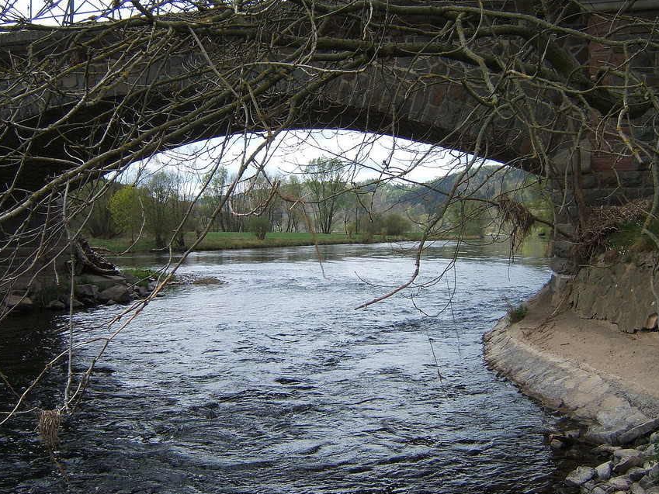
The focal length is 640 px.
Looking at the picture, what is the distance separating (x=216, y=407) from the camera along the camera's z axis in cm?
725

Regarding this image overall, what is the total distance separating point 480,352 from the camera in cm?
980

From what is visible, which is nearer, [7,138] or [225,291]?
[7,138]

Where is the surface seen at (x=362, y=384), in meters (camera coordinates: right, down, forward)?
(0.41, 1.75, 8.07)

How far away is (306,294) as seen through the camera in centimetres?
1705

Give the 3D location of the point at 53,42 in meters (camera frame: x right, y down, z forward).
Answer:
(-2.43, -1.80, 5.62)

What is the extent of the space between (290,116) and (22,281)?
1408 centimetres

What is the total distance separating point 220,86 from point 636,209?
6.33 metres

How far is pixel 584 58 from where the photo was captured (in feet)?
34.8

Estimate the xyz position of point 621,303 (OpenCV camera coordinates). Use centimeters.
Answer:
(352, 69, 773)

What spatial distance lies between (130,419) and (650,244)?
6.19 meters

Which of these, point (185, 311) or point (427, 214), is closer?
point (427, 214)

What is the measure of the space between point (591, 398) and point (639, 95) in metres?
3.09

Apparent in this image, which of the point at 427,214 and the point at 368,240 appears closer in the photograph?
the point at 427,214

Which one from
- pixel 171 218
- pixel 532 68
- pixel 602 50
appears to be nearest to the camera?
pixel 532 68

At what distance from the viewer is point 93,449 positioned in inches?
233

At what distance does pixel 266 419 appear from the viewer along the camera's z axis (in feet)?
22.3

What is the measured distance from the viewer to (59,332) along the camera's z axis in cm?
1231

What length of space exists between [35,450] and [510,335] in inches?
259

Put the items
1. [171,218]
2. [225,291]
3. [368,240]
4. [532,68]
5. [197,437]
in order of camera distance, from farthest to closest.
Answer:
[368,240] → [171,218] → [225,291] → [197,437] → [532,68]

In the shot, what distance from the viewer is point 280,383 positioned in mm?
8201

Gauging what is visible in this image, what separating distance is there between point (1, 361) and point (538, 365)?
7770 mm

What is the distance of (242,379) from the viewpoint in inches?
332
